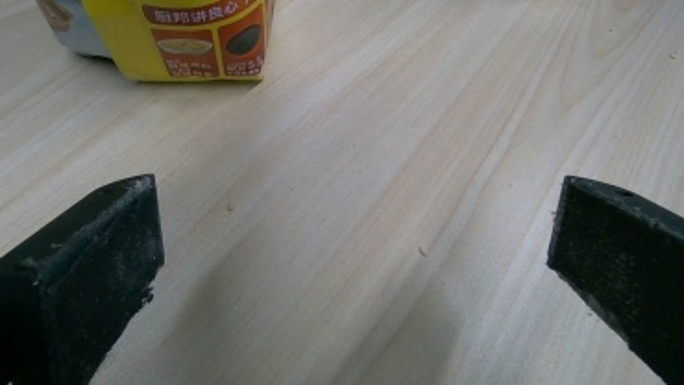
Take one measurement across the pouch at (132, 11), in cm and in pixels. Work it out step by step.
Real size ~ 6.7 cm
Opposite edges: (43, 11), (272, 11)
Size in the image = 272 - 43 = 229 px
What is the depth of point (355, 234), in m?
0.126
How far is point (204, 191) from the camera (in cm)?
12.8
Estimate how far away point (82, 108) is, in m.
0.138
